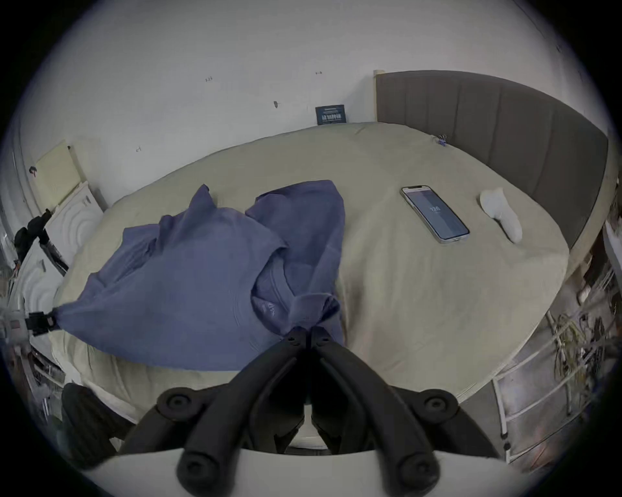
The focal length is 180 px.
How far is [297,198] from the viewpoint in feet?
0.917

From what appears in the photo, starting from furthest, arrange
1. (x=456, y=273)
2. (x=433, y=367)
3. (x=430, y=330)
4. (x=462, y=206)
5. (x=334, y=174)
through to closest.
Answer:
(x=334, y=174)
(x=462, y=206)
(x=456, y=273)
(x=430, y=330)
(x=433, y=367)

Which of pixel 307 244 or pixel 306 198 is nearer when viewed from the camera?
pixel 307 244

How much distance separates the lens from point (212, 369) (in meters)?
0.147

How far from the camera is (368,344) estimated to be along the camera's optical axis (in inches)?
6.23

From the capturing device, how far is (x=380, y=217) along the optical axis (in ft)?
0.907

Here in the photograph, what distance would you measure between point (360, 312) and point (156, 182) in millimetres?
1295

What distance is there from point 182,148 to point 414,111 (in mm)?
1277

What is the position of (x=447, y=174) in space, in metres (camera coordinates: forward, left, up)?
(0.333, -0.321, 0.176)

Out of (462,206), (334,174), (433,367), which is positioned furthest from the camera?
(334,174)

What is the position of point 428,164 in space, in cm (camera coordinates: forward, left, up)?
(37.0, -29.5, 21.2)

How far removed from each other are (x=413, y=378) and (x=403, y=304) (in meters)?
0.080

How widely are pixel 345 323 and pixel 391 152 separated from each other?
0.475 m

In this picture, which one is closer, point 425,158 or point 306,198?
point 306,198

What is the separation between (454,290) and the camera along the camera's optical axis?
0.573 feet

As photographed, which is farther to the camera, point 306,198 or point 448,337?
point 306,198

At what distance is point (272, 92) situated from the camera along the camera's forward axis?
0.776 m

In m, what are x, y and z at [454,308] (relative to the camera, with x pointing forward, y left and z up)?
(0.160, -0.163, -0.068)

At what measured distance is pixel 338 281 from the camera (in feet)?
0.696

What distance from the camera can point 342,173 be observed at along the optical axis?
0.391 m

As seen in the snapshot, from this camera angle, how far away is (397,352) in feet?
0.483

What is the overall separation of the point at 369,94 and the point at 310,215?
1.133m

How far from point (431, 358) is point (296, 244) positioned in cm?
19.8
